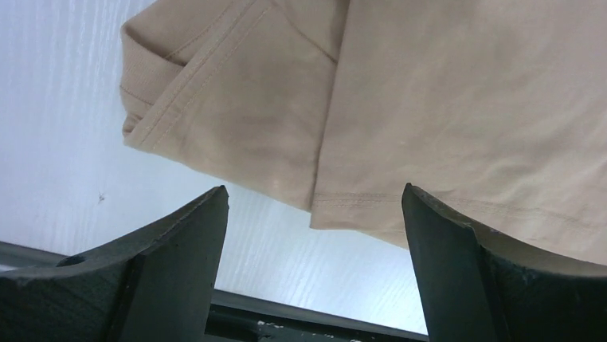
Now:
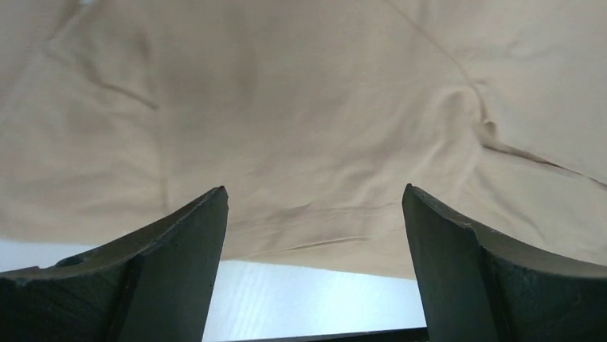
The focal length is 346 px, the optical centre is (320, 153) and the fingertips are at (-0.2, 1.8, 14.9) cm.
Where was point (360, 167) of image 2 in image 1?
[516, 162]
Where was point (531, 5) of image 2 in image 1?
out of view
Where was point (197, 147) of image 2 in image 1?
[360, 109]
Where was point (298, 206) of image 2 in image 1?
[440, 191]
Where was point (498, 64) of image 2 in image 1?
out of view
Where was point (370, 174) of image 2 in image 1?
[526, 171]
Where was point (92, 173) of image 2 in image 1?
[264, 116]
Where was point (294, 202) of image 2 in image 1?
[437, 186]
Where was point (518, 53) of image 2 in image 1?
out of view
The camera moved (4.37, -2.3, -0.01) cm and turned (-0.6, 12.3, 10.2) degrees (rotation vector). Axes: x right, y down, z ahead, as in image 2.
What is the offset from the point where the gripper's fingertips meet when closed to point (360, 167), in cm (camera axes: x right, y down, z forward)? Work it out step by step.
Match in image 1: (516, 162)
Lens distortion: small
Corrected for the turn = (516, 162) rotated by (0.6, -12.3, -10.2) degrees = (426, 132)
Shift in x = 426 - 360 = 66 px
Pixels from centre = 426 - 320 = 106 px
Depth = (focal length × move right - pixels from centre × move ahead) / shift = (346 × 4.37 - 106 × (-0.01)) / 66 = (1512.02 - (-1.06)) / 66 = 1513.08 / 66 = 22.9 cm
Right of the camera = (x - centre x) × depth / focal length = (360 - 320) × 22.9 / 346 = 2.6 cm
Down from the camera = (y - centre y) × depth / focal length = (167 - 153) × 22.9 / 346 = 0.9 cm
From the fingertips = (right, down, depth) - fingertips = (2.6, 0.9, 22.9) - (-0.2, 1.8, 14.9) = (2.8, -0.9, 8.0) cm
Would the fingertips close on that exact spot? no
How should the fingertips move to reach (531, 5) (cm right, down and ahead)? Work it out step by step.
Match in image 1: out of view, so can't triangulate
Depth ≈ 21.2 cm
Right of the camera ≈ 13.1 cm
Down from the camera ≈ -9.1 cm
From the fingertips = (right, down, depth) - fingertips = (13.1, -9.1, 21.2) - (-0.2, 1.8, 14.9) = (13.3, -10.9, 6.3) cm
Would the fingertips close on that exact spot? no
